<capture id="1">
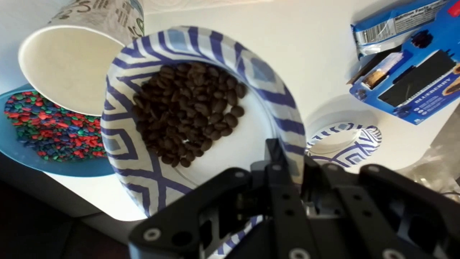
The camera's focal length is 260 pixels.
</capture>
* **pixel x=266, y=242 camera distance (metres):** 0.08
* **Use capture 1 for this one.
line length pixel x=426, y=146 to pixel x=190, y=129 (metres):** 0.58
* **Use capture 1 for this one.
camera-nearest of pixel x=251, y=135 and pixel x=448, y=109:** pixel x=251, y=135
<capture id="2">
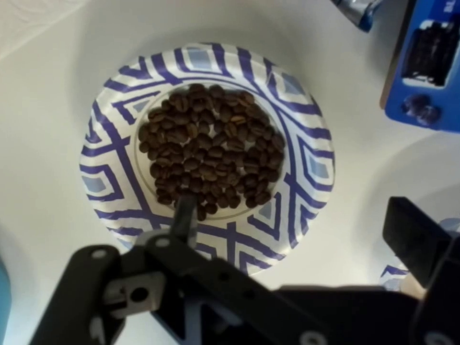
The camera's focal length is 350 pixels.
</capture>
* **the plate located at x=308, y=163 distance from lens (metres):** 0.20
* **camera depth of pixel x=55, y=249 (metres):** 0.28
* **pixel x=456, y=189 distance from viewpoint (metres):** 0.23
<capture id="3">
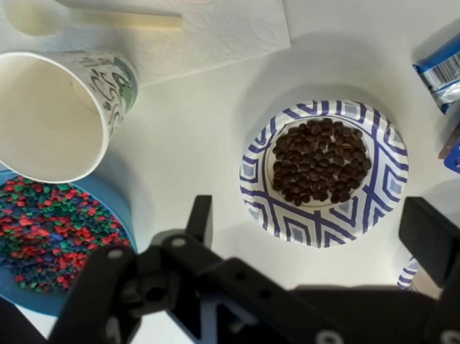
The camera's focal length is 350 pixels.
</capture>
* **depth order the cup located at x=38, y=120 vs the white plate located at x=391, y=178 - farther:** white plate
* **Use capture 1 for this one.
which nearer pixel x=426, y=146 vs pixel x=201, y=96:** pixel x=201, y=96
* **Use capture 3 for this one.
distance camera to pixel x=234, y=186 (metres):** 0.36
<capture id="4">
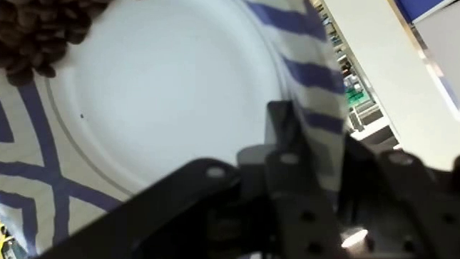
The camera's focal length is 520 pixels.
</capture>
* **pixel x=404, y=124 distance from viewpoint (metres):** 3.06
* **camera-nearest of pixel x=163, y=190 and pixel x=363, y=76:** pixel x=163, y=190
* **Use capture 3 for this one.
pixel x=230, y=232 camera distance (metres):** 0.38
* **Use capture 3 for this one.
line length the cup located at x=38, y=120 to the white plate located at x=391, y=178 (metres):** 0.29
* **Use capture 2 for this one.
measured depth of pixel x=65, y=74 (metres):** 0.22
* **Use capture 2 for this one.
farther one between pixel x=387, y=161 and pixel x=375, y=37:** pixel x=387, y=161
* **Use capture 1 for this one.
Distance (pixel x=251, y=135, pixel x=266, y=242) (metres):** 0.10
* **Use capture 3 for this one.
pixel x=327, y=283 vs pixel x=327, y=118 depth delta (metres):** 0.09
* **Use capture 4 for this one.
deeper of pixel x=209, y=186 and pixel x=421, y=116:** pixel x=421, y=116
